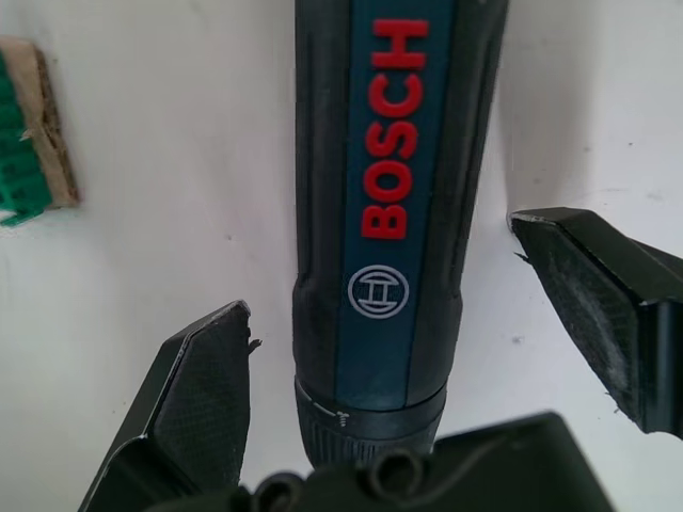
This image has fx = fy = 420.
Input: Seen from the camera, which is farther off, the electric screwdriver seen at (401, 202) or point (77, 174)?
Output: point (77, 174)
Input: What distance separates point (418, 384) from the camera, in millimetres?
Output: 89
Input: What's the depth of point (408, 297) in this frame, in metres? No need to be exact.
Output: 0.08
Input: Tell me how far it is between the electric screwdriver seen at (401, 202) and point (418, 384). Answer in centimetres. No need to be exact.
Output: 4
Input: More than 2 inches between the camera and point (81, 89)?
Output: Yep.
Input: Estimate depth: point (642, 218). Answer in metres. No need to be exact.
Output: 0.10
